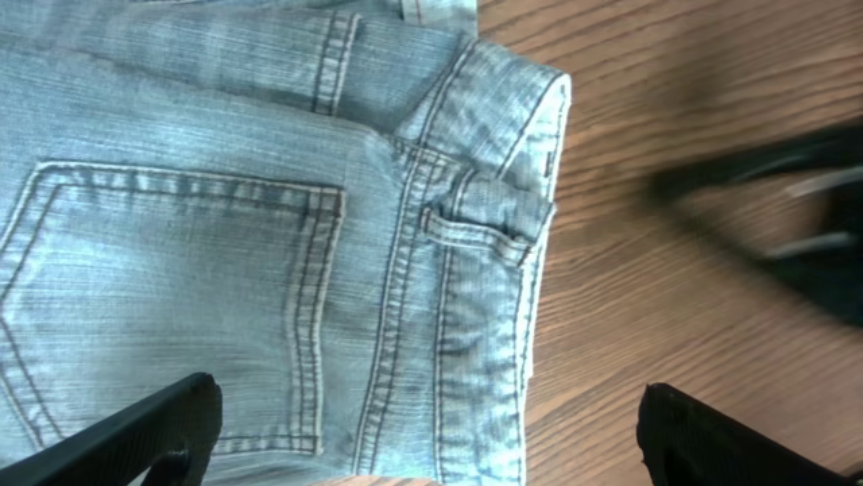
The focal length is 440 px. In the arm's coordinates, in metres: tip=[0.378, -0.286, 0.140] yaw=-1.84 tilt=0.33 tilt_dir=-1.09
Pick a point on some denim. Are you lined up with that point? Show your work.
Denim: pixel (279, 162)
Where the gripper would land: (367, 255)
Error right in the image ≈ -0.037 m
Error up in the image ≈ 0.046 m
Image right, in the arm's axes = (cos(yaw), sin(yaw)) = (cos(-1.84), sin(-1.84)) = (-0.266, -0.964)
Image up, in the arm's axes = (-sin(yaw), cos(yaw)) = (0.964, -0.266)
Move = error right × image right + error up × image up = -0.037 × (-0.266, -0.964) + 0.046 × (0.964, -0.266) = (0.054, 0.023) m
Target = tip + move = (0.378, -0.286) + (0.054, 0.023) = (0.432, -0.263) m
Length of the move = √(0.054² + 0.023²) = 0.059 m
Lined up (within 0.02 m)? 0.059 ≥ 0.02, so no
